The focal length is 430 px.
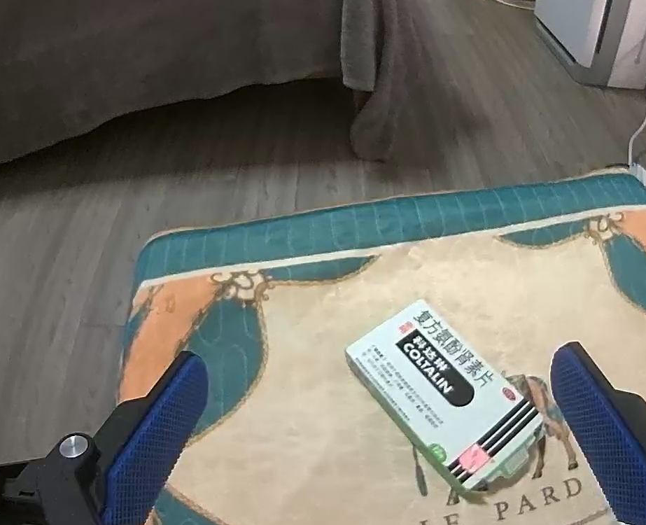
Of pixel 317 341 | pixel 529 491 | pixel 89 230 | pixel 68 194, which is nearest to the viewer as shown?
pixel 529 491

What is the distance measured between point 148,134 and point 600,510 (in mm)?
1021

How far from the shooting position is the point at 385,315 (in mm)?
322

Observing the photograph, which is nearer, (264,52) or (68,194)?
(264,52)

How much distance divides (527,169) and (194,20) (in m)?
0.651

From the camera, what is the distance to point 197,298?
1.115ft

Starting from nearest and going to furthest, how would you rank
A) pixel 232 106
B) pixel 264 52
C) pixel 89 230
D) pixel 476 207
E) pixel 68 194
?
pixel 476 207, pixel 264 52, pixel 89 230, pixel 68 194, pixel 232 106

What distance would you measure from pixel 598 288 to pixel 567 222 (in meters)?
0.069

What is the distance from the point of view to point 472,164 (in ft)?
2.429

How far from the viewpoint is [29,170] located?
901 millimetres

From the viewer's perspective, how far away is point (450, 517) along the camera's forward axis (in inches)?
9.02

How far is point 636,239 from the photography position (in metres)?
0.319

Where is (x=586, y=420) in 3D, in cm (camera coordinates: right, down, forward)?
(6.0, 3.9, 8.3)

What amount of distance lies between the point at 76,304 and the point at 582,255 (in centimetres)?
72.8

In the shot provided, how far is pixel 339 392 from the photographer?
29.2 centimetres

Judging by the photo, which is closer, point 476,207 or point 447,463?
point 447,463

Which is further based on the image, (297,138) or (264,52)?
(297,138)

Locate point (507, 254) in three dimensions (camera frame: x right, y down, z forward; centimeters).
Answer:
(15.1, -0.5, 33.3)

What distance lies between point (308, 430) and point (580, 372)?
0.220 metres

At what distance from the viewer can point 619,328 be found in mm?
279

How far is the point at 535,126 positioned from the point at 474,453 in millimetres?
773

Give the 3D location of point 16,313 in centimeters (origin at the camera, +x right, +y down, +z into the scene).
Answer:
(-57.7, 10.3, 65.1)

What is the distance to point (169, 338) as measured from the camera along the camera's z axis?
1.062ft
